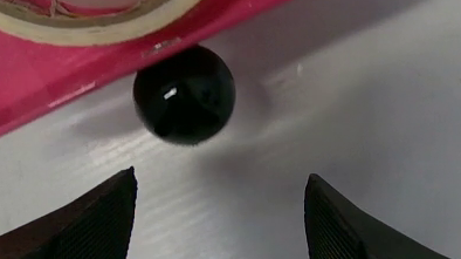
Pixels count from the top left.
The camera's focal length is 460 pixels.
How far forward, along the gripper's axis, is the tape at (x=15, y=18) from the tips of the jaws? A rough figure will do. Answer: Approx. 3 cm.
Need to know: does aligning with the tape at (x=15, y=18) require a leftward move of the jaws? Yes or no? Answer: Yes.
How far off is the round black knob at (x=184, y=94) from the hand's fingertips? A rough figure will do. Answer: Approx. 3 cm.
